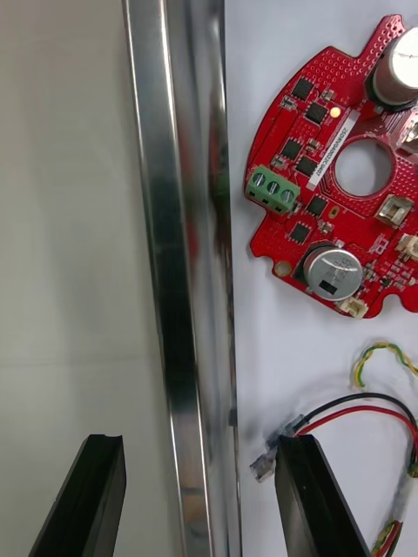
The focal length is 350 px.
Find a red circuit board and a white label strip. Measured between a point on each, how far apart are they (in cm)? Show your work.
Red circuit board: at (340, 82), depth ≈ 10.9 cm
White label strip: at (353, 117), depth ≈ 11.0 cm
Gap across the image ≈ 1.2 cm
Depth gap = 11.0 - 10.9 = 0.1 cm
Straight-line distance = √(gap across the image² + depth gap²) = √(1.2² + 0.1²) = 1.2 cm
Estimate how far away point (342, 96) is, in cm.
10.9
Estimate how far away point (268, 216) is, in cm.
11.9
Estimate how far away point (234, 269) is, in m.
0.128
